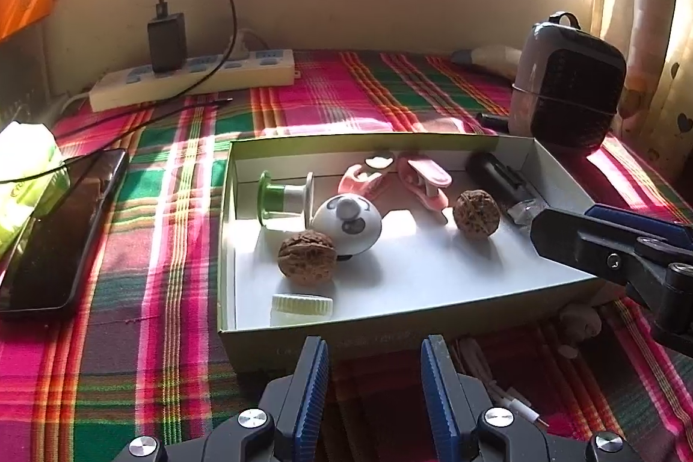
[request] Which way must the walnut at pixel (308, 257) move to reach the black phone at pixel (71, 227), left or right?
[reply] left
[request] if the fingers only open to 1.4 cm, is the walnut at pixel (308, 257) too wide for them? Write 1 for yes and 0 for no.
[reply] 1
